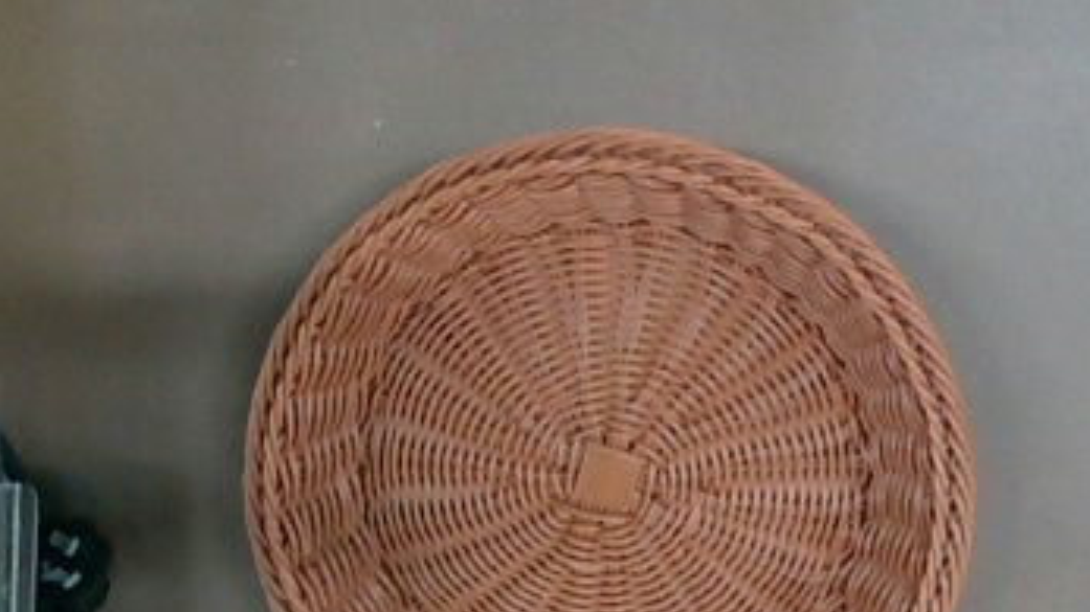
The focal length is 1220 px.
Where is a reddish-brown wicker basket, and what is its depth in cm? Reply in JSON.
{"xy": [614, 453], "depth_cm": 52.6}
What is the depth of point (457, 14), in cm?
50.5
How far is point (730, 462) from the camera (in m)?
0.522
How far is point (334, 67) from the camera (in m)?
0.513
